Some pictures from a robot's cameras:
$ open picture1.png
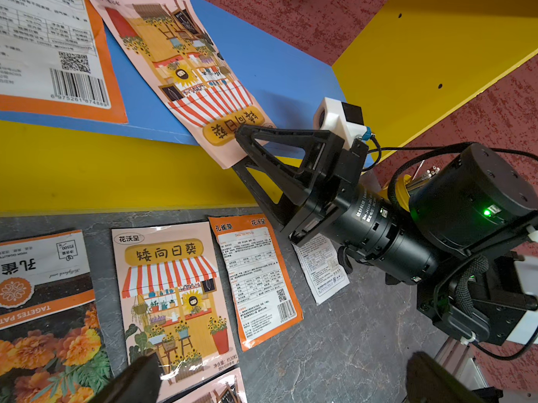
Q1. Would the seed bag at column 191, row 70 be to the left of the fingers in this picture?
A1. yes

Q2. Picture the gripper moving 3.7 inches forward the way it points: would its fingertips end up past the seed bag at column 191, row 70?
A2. no

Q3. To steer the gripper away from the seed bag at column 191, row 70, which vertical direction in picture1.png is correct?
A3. down

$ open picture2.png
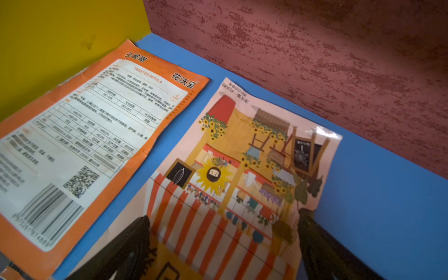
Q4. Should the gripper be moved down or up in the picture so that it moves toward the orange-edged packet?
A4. up

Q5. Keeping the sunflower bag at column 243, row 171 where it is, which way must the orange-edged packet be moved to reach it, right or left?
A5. right

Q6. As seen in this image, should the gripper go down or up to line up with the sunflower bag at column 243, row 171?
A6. up

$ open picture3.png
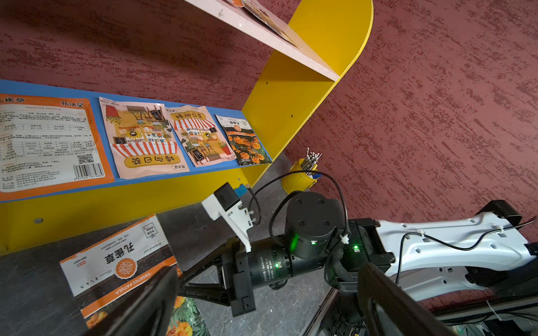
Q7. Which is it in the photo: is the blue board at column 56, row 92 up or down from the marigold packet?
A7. up

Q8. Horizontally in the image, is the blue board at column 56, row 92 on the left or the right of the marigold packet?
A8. left

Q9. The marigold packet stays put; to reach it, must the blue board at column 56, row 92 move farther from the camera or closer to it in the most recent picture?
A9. farther

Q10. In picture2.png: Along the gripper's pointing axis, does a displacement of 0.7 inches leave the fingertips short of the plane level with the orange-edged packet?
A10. yes

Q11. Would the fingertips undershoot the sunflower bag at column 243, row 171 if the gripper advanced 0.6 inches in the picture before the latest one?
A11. yes

